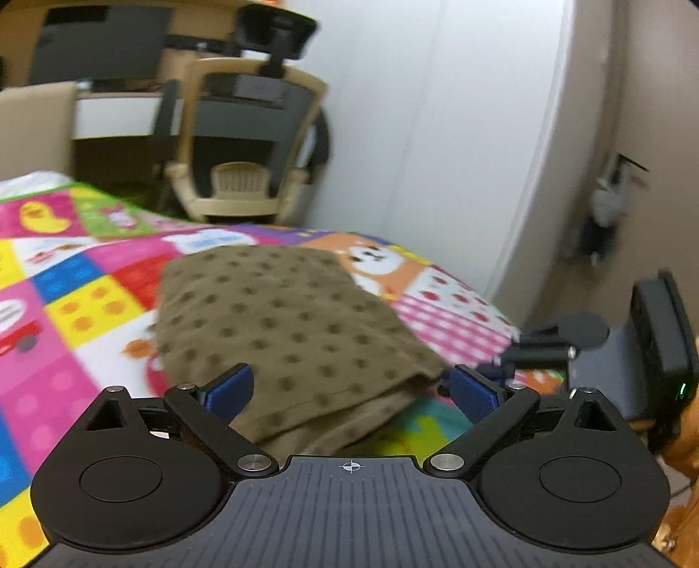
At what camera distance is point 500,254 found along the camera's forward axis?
0.693 meters

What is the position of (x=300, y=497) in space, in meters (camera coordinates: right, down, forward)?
(-0.009, 0.038, 0.050)

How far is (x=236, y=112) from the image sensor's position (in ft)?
2.780

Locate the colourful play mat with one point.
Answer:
(79, 306)

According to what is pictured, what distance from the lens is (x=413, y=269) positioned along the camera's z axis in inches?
22.53

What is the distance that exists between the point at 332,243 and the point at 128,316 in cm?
38.0

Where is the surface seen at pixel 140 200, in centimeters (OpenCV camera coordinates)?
(-87.5, -36.0, 112.0)

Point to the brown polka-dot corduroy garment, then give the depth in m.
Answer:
(284, 323), 0.230 m

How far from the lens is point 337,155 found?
1058mm

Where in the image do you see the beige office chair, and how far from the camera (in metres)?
(245, 144), 0.940 metres

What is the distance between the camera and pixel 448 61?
0.674 metres

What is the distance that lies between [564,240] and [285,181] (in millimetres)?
965

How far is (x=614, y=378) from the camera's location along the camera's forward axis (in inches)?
6.75

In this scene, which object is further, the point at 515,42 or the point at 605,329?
the point at 515,42

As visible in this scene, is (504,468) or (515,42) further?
(515,42)

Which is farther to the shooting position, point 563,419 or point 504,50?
point 504,50

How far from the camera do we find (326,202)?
45.06 inches

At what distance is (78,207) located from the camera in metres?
0.537

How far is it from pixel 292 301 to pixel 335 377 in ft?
0.242

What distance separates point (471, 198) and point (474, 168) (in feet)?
0.242
